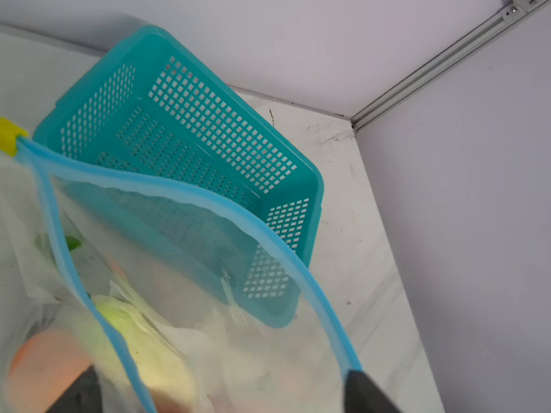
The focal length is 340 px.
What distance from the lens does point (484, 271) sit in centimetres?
75.4

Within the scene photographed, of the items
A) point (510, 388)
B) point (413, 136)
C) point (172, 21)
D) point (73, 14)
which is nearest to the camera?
point (73, 14)

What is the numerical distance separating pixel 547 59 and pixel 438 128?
200 mm

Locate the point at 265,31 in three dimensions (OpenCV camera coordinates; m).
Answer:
(-0.021, -0.281, 0.587)

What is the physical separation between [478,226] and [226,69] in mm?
581

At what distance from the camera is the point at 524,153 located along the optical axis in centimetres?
71.1

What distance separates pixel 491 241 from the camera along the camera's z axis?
746 mm

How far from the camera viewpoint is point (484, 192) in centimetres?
75.4

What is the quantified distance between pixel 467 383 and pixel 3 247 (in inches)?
33.81

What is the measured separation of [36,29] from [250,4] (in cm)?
32.3

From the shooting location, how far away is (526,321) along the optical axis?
71.0 cm

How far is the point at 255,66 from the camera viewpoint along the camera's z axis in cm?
66.2

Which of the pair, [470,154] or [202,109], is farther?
[470,154]

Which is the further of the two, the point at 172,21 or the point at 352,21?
the point at 352,21

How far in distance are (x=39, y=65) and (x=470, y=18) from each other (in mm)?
767

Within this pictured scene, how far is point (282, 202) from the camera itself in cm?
59.2

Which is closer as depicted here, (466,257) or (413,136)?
(466,257)

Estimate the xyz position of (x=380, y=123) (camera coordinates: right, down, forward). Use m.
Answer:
(0.253, -0.196, 0.907)

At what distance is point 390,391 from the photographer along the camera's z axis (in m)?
0.66

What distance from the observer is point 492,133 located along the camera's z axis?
745 millimetres

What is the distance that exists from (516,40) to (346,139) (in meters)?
0.35

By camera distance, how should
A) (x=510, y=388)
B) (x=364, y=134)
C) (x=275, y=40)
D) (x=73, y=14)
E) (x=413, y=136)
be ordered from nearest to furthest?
(x=73, y=14), (x=275, y=40), (x=510, y=388), (x=413, y=136), (x=364, y=134)

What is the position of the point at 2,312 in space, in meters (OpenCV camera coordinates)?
(-0.284, 0.103, 0.326)
